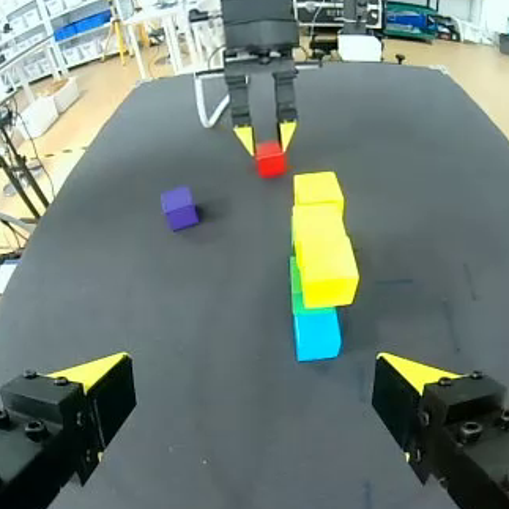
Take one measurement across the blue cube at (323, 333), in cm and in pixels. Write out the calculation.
Physical span ≈ 3.0 cm
Edge pixels: (295, 335), (339, 333)
Span in the image = √((339 - 295)² + (335 - 333)²) = 44 px
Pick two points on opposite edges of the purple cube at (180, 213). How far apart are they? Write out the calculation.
Physical span ≈ 4.2 cm
Edge pixels: (172, 189), (185, 228)
Span in the image = √((185 - 172)² + (228 - 189)²) = 41 px
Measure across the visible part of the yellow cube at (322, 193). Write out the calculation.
Physical span ≈ 3.1 cm
Edge pixels: (295, 193), (341, 193)
Span in the image = 341 - 295 = 46 px
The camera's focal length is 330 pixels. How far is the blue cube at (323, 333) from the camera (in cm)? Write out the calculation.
Distance = focal length × physical span / span in the image = 330 × 3.0 / 44 = 22.5 cm
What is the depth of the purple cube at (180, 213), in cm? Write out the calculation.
Distance = focal length × physical span / span in the image = 330 × 4.2 / 41 = 33.8 cm
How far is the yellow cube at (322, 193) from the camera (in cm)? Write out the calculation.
Distance = focal length × physical span / span in the image = 330 × 3.1 / 46 = 22.2 cm
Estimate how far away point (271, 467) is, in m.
0.186
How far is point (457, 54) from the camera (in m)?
2.899
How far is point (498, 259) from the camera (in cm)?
27.3
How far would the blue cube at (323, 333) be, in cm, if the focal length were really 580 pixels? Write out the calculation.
Distance = focal length × physical span / span in the image = 580 × 3.0 / 44 = 39.5 cm
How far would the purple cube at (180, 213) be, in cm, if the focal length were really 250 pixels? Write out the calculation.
Distance = focal length × physical span / span in the image = 250 × 4.2 / 41 = 25.6 cm
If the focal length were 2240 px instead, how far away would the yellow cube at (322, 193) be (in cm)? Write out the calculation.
Distance = focal length × physical span / span in the image = 2240 × 3.1 / 46 = 151.0 cm
